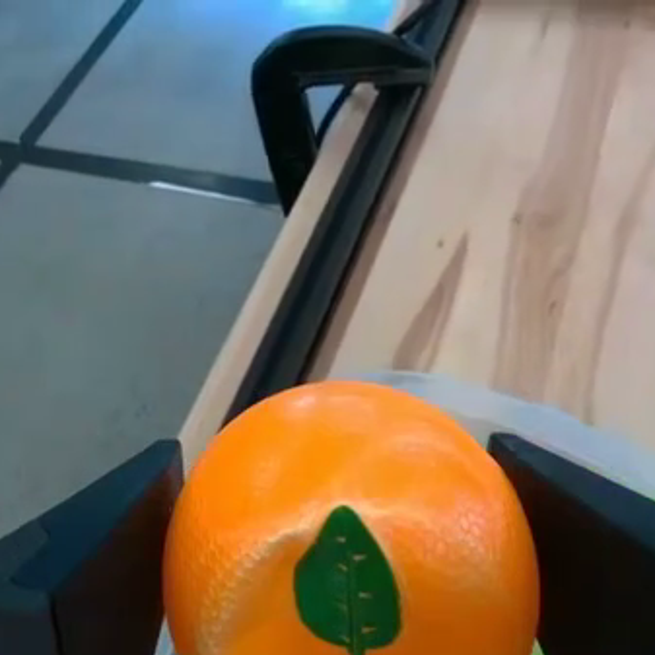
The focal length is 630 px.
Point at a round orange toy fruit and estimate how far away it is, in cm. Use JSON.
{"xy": [352, 586], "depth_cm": 7.3}
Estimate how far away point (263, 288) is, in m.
0.300
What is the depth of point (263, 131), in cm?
37.4
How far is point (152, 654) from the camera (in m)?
0.090
